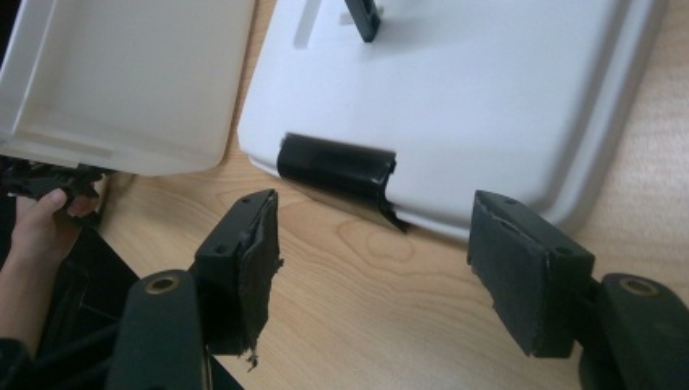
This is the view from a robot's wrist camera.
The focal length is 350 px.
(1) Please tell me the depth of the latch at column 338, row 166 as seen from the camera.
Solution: 145mm
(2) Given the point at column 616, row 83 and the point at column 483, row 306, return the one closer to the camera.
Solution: the point at column 616, row 83
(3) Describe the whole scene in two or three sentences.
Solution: A white plastic lid with a black clip on its edge lies on a light wood-grain surface, with a pale plastic bin or tray at the upper left. Two dark, worn gripper fingers reach in from the bottom of the view. At the left edge, a person's hand is holding something black beside the bin.
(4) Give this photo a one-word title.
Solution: Lid
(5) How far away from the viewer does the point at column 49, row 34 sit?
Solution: 179mm
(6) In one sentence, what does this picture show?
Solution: A gripper with two dark fingers is over a wood-grain surface, facing a white plastic lid with a black clip, while a person's hand is visible near a pale plastic container on the left.
